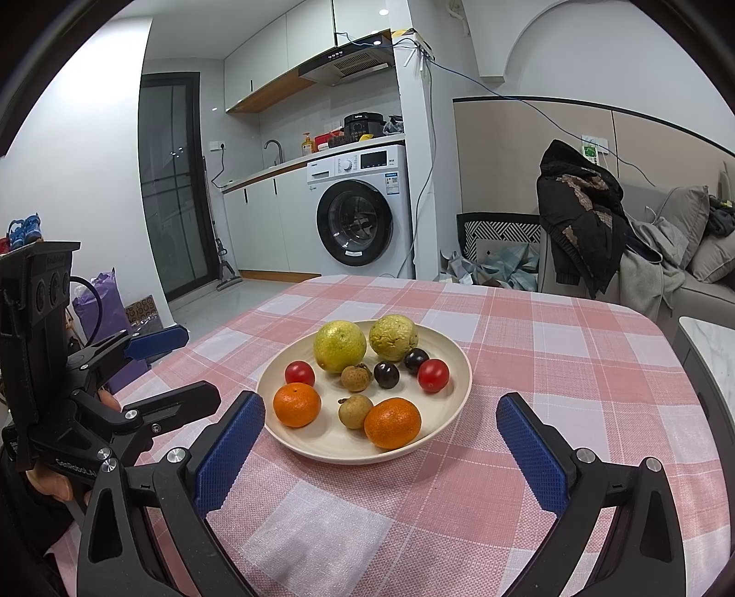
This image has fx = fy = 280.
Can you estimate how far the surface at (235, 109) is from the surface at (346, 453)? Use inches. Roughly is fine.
roughly 111 inches
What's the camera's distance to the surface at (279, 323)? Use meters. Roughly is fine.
About 0.42 meters from the camera.
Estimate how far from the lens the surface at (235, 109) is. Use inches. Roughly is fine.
Estimated at 69 inches.
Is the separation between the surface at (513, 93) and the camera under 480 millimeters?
No
